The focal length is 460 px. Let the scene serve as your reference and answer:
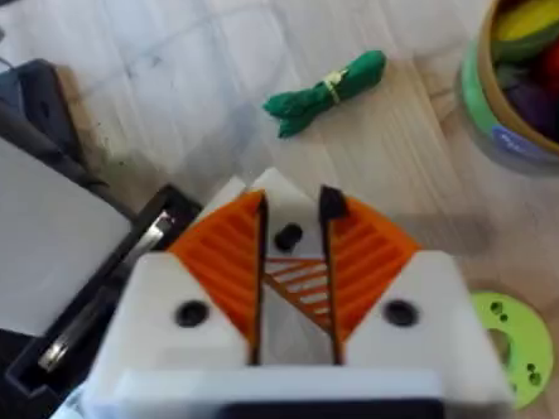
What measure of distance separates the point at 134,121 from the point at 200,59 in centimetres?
8.0

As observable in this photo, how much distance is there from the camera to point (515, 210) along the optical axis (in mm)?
372

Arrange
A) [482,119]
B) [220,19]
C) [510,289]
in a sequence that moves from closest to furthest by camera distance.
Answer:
[482,119]
[510,289]
[220,19]

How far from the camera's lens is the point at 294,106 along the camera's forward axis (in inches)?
14.50

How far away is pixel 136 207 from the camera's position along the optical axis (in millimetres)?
407

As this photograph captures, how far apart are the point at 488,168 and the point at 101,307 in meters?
0.314

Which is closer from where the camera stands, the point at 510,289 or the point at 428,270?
the point at 428,270

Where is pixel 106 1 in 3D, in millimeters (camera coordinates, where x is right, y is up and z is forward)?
(-159, 192, 424)

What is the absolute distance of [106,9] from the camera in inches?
16.66

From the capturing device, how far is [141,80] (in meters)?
0.415

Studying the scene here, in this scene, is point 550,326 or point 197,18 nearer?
point 550,326

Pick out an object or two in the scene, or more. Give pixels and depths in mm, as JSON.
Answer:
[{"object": "green disc", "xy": [514, 346], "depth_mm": 350}, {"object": "vegetable", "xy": [327, 86], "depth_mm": 370}, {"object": "bucket", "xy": [520, 144], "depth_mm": 309}]

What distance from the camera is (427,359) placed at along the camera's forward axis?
122mm

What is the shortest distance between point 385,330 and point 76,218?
0.398 feet

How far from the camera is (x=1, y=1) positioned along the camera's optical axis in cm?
43.4

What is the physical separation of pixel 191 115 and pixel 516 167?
0.278 m

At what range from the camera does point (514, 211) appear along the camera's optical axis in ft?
1.220

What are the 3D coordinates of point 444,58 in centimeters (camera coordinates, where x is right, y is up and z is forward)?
(14.0, 12.8, 38.6)
